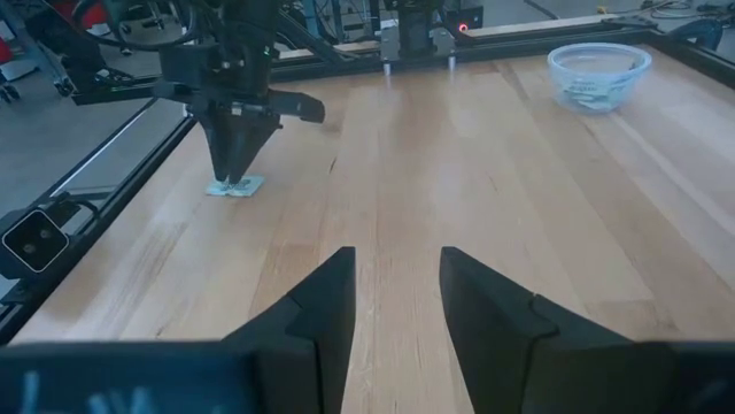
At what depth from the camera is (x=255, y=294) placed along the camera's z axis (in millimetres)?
286

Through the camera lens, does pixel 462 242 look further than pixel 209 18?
No

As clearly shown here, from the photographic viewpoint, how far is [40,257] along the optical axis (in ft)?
1.040

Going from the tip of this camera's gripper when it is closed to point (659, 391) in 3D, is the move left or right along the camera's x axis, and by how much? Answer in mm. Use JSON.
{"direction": "right", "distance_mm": 19}

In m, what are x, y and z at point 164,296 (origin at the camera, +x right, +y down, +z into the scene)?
(-0.163, 0.071, 0.296)

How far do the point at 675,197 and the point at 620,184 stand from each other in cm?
4.1

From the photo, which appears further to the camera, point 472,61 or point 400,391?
point 472,61

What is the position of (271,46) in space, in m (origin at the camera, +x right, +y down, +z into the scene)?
(-0.092, -0.155, 0.356)

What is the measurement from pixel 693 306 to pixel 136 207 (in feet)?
1.641

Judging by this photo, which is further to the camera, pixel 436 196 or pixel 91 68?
pixel 91 68

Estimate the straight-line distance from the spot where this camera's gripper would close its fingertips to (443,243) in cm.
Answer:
20.5

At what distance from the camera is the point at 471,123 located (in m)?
0.466

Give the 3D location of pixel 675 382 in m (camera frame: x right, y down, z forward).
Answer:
(0.030, 0.017, 0.036)

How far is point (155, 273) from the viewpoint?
31.9 centimetres

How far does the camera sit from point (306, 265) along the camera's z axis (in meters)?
0.306

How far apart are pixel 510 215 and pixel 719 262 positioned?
0.469 feet

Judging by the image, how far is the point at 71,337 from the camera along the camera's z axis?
0.897 feet

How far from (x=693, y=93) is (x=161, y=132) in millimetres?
722

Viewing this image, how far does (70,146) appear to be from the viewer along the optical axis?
2.477 metres

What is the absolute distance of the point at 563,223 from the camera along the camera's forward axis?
12.13 inches

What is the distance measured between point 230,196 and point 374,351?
246 millimetres

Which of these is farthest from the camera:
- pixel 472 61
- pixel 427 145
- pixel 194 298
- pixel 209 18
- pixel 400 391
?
pixel 472 61

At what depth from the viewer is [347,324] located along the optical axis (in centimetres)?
8.5

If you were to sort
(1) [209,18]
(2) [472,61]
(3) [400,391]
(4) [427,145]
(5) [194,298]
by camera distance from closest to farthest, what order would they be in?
(3) [400,391]
(5) [194,298]
(1) [209,18]
(4) [427,145]
(2) [472,61]

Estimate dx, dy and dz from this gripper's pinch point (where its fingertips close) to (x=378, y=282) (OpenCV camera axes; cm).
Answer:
(-0.2, 3.8, 17.3)

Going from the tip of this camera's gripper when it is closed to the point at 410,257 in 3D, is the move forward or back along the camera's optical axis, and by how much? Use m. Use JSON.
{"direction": "forward", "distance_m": 0.190}

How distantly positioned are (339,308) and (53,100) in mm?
4455
